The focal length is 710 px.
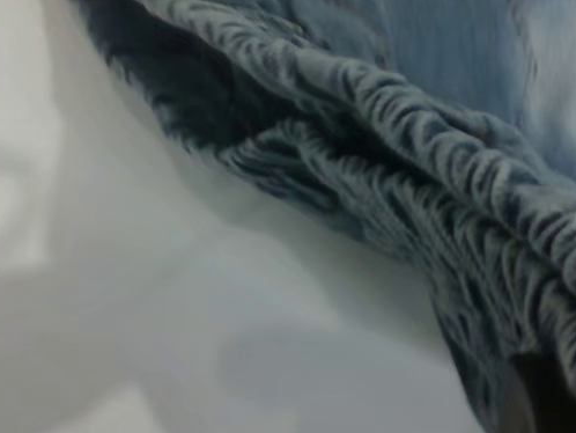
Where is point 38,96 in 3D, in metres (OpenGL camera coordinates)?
(-0.096, 0.046, -0.281)

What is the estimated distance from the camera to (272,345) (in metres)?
0.341

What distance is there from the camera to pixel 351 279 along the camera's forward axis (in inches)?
14.05

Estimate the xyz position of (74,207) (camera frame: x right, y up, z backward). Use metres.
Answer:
(-0.085, 0.003, -0.288)

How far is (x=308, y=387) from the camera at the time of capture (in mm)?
351

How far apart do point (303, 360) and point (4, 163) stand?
0.542 ft

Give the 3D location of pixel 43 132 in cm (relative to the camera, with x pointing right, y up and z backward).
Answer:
(-9.5, 3.2, -28.2)

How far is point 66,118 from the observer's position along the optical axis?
28.6 cm

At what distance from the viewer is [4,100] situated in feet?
0.901

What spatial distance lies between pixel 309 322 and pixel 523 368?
24.3cm

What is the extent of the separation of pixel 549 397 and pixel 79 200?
22.6 centimetres

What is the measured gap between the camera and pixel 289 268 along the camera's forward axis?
0.343 metres

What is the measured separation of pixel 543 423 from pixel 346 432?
11.01 inches

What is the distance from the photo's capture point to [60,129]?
28.5 cm

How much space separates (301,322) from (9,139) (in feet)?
0.515

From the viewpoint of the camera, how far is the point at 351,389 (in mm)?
360

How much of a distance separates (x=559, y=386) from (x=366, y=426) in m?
0.274

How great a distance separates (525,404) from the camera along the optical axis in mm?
101
